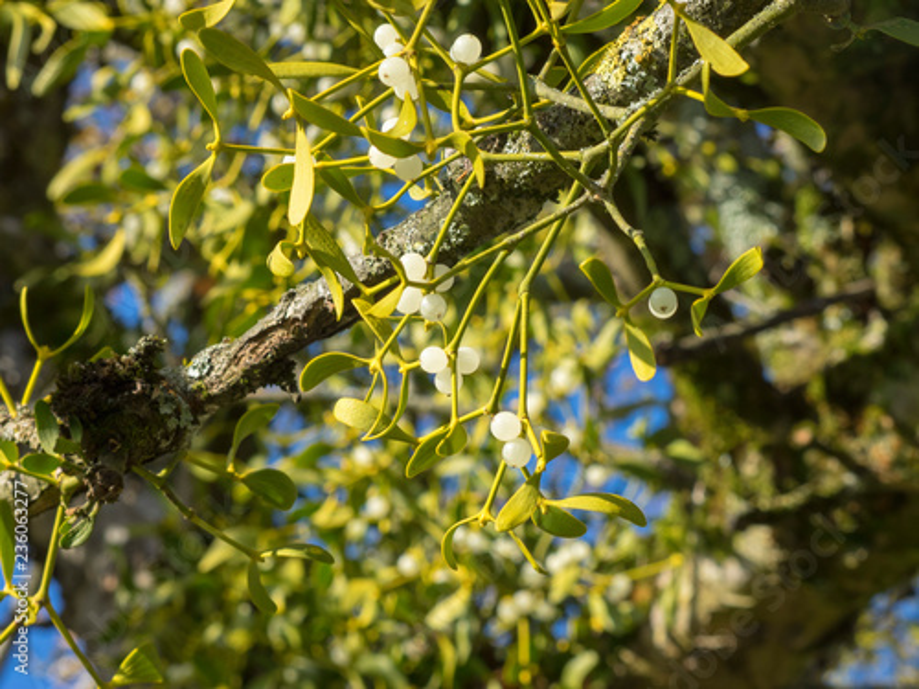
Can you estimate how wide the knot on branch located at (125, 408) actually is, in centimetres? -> ~4.7 cm.
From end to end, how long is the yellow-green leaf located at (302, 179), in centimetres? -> ~2.7 cm.
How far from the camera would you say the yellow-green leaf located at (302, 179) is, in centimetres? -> ~36.8 cm.
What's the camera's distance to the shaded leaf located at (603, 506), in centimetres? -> ~40.5 cm.
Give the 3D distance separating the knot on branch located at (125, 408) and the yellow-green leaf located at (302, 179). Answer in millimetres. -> ~149 mm.
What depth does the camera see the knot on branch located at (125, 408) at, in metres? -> ~0.479 m.
